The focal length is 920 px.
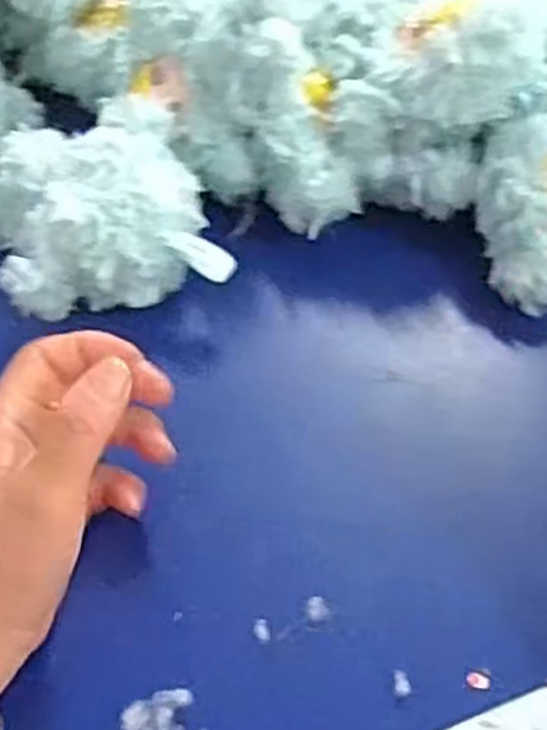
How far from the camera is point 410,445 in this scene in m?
0.46

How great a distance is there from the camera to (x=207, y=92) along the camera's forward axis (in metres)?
0.50

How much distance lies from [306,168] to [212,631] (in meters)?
0.24

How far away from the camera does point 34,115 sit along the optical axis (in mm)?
562

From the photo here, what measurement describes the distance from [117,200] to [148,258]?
0.03 meters

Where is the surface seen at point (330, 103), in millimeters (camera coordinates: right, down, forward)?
(28, -133, 490)

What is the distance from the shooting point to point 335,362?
48.7 cm

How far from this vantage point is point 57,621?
1.265 ft

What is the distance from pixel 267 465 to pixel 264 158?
168mm

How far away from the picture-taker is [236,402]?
46.9 cm

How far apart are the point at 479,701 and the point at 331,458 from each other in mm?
132

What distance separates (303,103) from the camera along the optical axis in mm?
495

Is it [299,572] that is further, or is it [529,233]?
[529,233]

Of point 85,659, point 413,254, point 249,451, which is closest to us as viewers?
point 85,659

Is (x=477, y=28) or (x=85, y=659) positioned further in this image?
(x=477, y=28)

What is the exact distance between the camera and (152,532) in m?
0.42

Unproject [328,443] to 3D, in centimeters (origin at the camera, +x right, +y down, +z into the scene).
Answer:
(2.7, 3.9, 46.0)

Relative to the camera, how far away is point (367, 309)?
0.50 meters

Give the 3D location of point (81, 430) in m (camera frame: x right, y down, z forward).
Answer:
(-0.070, 0.024, 0.331)

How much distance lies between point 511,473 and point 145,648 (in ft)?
0.62

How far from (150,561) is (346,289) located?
0.19 meters

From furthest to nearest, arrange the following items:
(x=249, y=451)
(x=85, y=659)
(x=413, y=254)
(x=413, y=254) → (x=249, y=451) → (x=85, y=659)

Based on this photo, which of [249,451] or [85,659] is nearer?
[85,659]
